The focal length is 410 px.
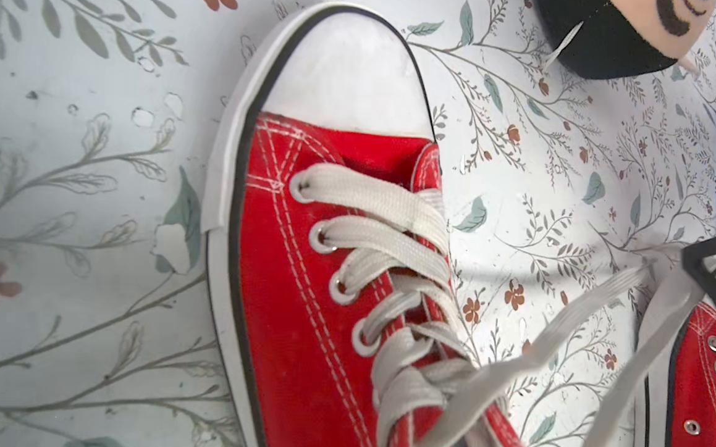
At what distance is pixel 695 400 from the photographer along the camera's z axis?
24.1 centimetres

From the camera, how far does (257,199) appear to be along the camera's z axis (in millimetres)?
133

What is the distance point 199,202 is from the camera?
15.0 cm

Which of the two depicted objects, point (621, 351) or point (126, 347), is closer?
point (126, 347)

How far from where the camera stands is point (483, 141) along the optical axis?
0.23 meters

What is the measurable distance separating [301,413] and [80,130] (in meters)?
0.10

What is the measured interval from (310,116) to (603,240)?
220 mm

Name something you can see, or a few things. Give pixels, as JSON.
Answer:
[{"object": "white lace", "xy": [576, 315]}]

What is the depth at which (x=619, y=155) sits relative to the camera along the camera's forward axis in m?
0.29

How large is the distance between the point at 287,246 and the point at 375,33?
96mm

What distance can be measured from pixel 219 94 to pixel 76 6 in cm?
4.5

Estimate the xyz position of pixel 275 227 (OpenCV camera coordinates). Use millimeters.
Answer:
(-25, 2, 131)

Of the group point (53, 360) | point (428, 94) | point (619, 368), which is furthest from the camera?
point (619, 368)

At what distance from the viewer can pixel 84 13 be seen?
0.15m

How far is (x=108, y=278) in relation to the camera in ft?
0.44

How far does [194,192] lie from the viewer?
14.9 cm

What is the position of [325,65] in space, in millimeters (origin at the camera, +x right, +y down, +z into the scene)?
(-11, -53, 158)

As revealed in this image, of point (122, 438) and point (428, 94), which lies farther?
point (428, 94)
